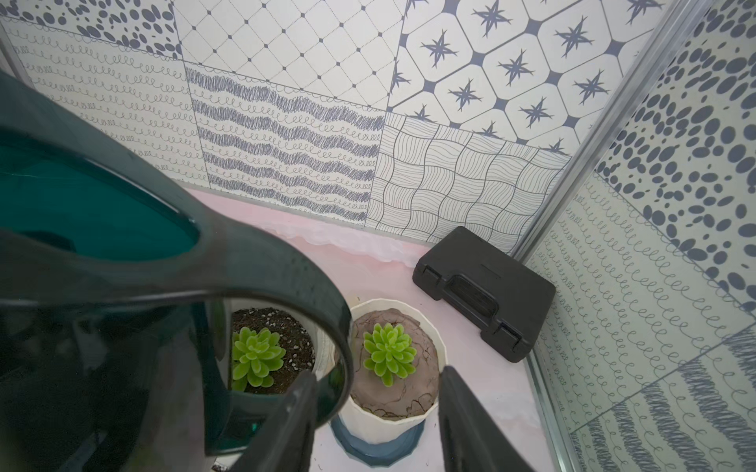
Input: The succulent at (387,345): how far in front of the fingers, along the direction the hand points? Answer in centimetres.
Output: 15.5 cm
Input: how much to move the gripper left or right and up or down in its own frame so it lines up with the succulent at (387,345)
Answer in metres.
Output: right 0.013 m / down 0.157 m
